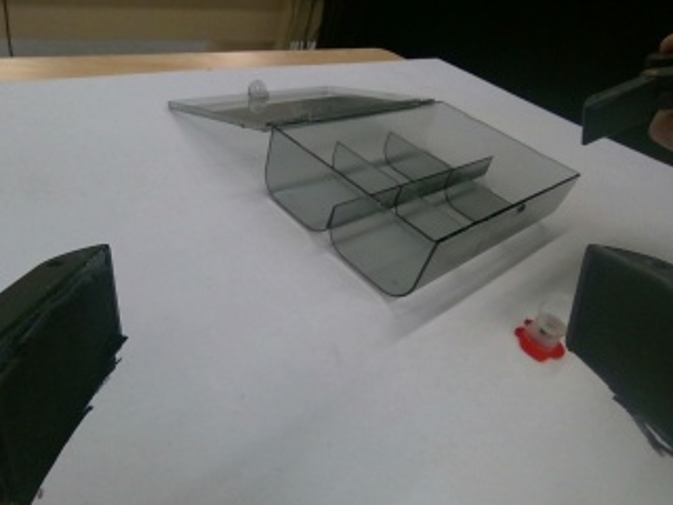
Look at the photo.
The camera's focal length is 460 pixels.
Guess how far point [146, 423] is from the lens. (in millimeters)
155mm.
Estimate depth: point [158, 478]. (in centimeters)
14.3cm.
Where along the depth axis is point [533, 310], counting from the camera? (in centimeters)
27.0cm.
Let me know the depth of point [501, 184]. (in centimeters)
36.9cm.
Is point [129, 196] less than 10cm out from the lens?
Nope.
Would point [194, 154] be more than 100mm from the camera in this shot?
Yep.
